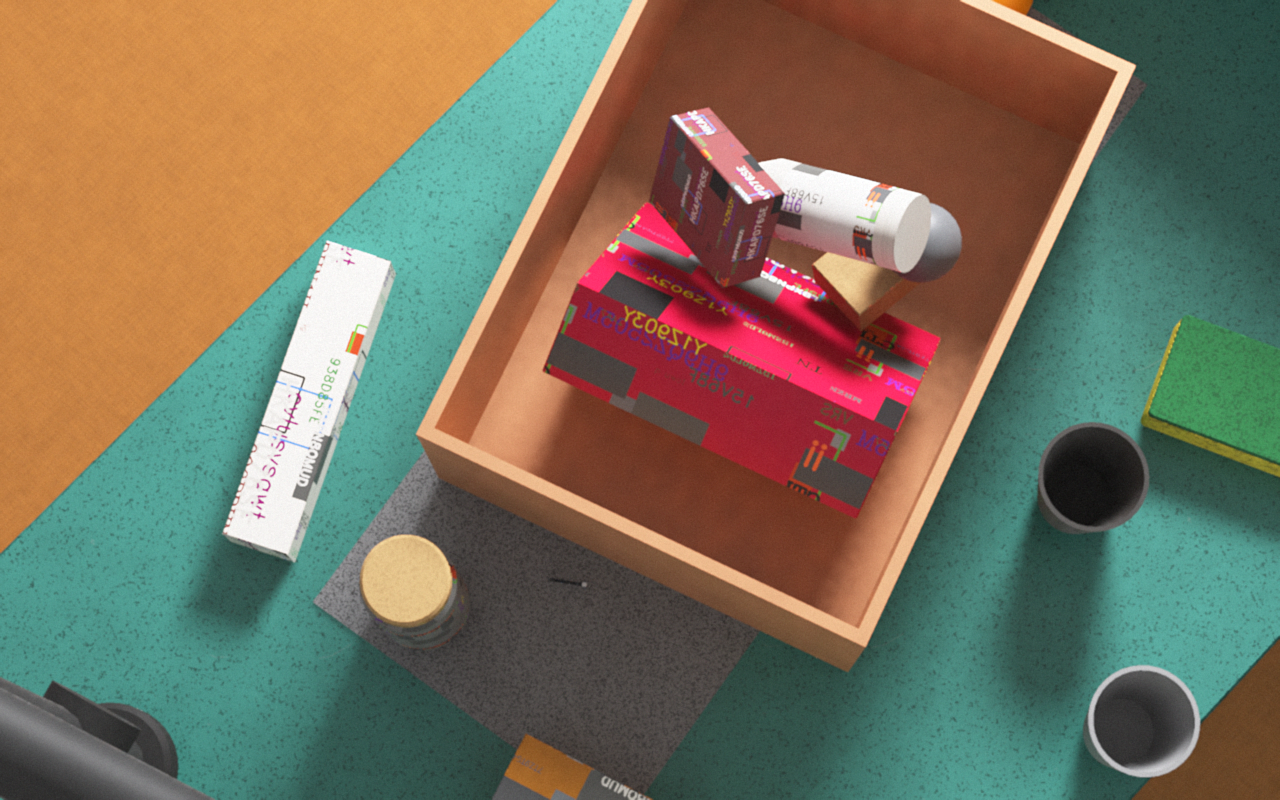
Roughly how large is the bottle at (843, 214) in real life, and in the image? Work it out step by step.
Real size ≈ 9.1 cm
Edge pixels: (784, 199), (927, 237)
Size in pixels = √((927 - 784)² + (237 - 199)²) = 148 px
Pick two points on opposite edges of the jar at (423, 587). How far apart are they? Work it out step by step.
Real size ≈ 5.8 cm
Edge pixels: (373, 617), (455, 568)
Size in pixels = √((455 - 373)² + (617 - 568)²) = 96 px
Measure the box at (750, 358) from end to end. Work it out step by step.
Real size ≈ 21.5 cm
Edge pixels: (580, 279), (898, 428)
Size in pixels = √((898 - 580)² + (428 - 279)²) = 351 px
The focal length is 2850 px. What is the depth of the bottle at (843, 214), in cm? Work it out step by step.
Distance from the camera = focal length × real size / size in pixels = 2850 × 9.1 / 148 = 175.2 cm
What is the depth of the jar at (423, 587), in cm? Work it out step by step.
Distance from the camera = focal length × real size / size in pixels = 2850 × 5.8 / 96 = 172.2 cm
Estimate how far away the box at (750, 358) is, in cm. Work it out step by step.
Distance from the camera = focal length × real size / size in pixels = 2850 × 21.5 / 351 = 174.6 cm
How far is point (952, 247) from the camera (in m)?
1.773
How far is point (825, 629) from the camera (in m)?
1.714
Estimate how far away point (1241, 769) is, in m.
2.634
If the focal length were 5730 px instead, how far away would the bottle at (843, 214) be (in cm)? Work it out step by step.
Distance from the camera = focal length × real size / size in pixels = 5730 × 9.1 / 148 = 352.3 cm
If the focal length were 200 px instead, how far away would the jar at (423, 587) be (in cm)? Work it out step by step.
Distance from the camera = focal length × real size / size in pixels = 200 × 5.8 / 96 = 12.1 cm
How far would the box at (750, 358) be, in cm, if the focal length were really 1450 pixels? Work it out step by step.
Distance from the camera = focal length × real size / size in pixels = 1450 × 21.5 / 351 = 88.8 cm
